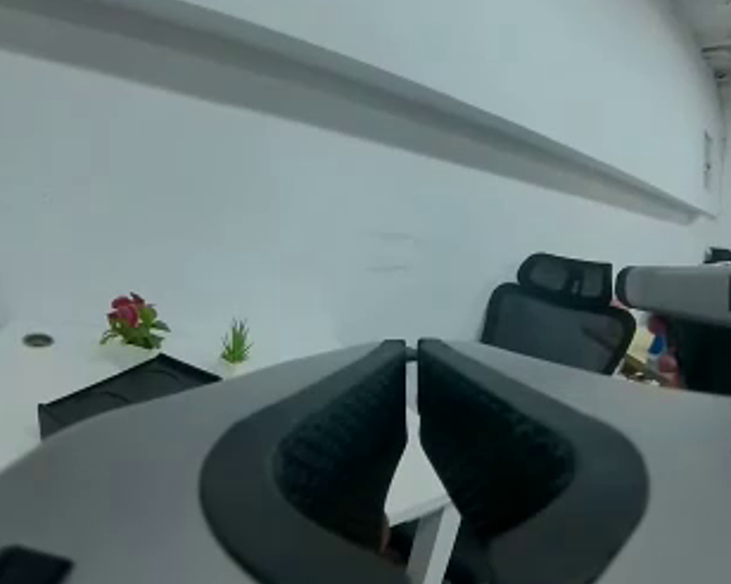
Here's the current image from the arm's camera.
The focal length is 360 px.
If you measured straight from point column 233, row 221 to the box at pixel column 119, row 395 with a ruler, what would you get? Round it. Don't use digits.
Answer:
forty-six centimetres
Depth reading at the box at pixel column 119, row 395? Round it. Don't use digits.
Answer:
fifty centimetres
Camera-to-point column 466, row 72 range? Round it. Don't use digits.
Answer:
eighty-three centimetres
How far from the camera would you say point column 233, row 221 is? Round it. Don't use digits.
Answer:
eighty-two centimetres
Given point column 722, row 119 and point column 245, row 316, return the one closer to the camera.
Answer:
point column 245, row 316
